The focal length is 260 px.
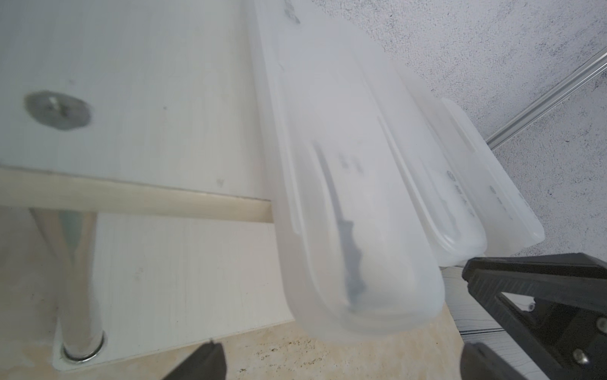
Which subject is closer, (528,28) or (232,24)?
(232,24)

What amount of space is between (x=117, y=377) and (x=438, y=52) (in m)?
0.63

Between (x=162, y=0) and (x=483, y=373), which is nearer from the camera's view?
(x=483, y=373)

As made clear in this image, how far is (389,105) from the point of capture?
7.56 inches

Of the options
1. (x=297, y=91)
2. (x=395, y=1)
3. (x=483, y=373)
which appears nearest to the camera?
(x=483, y=373)

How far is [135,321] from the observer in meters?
0.29

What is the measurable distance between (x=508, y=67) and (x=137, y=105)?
66.6 centimetres

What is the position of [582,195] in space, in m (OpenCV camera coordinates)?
(0.666, 0.011, 0.528)

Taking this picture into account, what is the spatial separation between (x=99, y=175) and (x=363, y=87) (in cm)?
15.1

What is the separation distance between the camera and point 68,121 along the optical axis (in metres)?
0.08

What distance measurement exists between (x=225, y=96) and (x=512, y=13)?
0.54m

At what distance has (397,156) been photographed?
0.15 meters

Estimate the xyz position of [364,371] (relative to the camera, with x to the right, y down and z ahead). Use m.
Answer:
(0.118, 0.323, 0.458)

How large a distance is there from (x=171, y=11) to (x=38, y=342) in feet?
1.15

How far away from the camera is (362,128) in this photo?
140mm

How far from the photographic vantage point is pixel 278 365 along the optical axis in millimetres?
392

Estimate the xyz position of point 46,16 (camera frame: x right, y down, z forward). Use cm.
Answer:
(-7.6, -4.8, 9.1)

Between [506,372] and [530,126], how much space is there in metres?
0.82

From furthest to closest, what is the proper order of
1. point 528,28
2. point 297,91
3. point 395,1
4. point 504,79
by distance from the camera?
point 504,79 → point 528,28 → point 395,1 → point 297,91

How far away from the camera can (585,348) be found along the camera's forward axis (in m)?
0.11

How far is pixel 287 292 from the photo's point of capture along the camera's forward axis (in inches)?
3.27

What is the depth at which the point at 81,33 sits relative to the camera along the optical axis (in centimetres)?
9.5

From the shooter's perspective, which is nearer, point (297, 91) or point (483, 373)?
point (483, 373)
